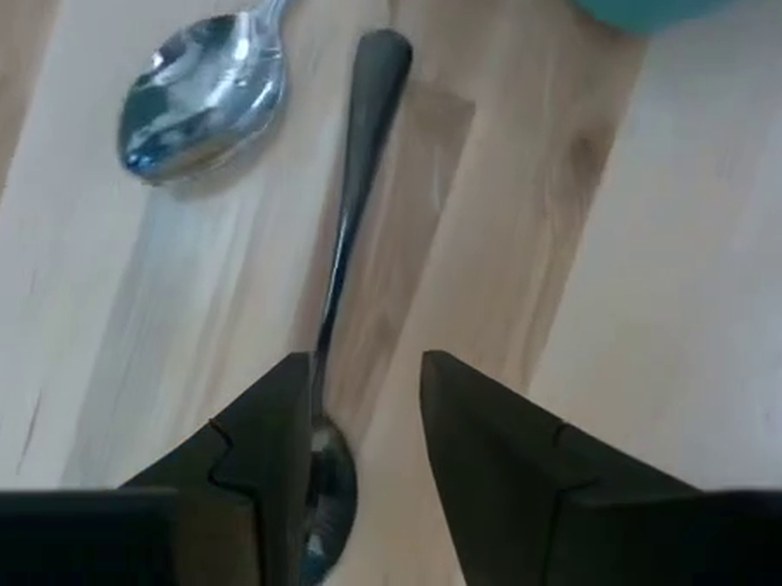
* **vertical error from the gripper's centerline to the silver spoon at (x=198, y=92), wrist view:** up 51 millimeters
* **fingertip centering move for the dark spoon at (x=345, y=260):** left 3 millimeters / up 3 millimeters
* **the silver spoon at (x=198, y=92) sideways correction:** left 45 millimeters
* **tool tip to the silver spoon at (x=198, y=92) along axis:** 67 millimeters
